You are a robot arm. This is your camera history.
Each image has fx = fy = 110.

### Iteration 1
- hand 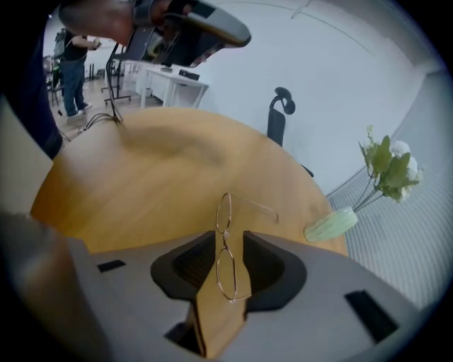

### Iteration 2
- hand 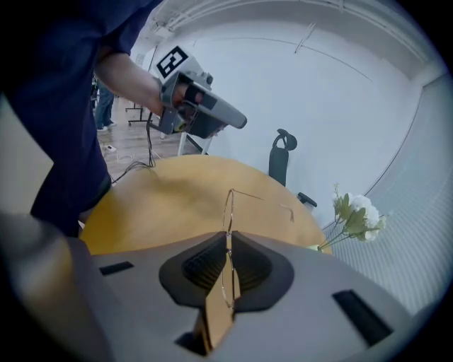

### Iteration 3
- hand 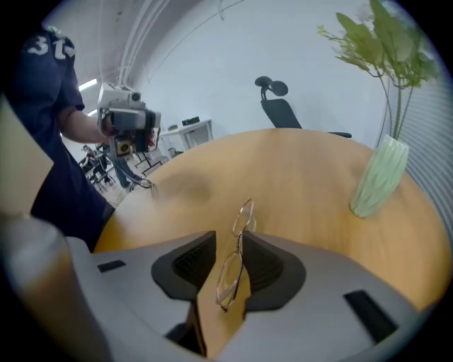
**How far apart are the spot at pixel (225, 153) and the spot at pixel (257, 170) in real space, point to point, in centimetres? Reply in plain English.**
I'd say 15.0 centimetres.

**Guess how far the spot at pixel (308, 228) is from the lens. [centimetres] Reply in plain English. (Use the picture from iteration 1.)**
The spot at pixel (308, 228) sits about 21.5 centimetres away.

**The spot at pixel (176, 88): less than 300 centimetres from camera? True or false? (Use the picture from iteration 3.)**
True

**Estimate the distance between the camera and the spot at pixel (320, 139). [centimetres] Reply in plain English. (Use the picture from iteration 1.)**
About 84.2 centimetres.

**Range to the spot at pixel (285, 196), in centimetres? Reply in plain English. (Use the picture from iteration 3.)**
Roughly 17.4 centimetres.

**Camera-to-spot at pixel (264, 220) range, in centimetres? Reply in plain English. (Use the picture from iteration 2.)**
Estimated at 38.8 centimetres.

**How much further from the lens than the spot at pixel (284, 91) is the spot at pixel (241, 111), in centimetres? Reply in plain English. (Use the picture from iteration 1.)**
It's 61.6 centimetres deeper.

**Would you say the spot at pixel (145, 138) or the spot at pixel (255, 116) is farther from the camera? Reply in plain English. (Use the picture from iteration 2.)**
The farther one is the spot at pixel (145, 138).

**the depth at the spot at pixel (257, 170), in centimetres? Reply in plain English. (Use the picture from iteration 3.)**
Estimated at 25.2 centimetres.

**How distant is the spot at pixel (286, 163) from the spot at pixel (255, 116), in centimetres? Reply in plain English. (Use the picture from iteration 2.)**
Straight line: 71.5 centimetres.

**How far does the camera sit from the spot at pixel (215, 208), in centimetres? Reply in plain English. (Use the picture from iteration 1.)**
Roughly 16.7 centimetres.

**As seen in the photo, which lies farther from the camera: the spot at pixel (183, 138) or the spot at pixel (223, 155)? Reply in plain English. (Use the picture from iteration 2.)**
It's the spot at pixel (223, 155).

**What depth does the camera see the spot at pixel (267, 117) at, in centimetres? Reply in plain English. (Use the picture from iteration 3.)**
Estimated at 105.4 centimetres.

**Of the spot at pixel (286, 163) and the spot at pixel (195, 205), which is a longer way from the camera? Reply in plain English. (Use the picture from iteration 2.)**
That's the spot at pixel (286, 163).

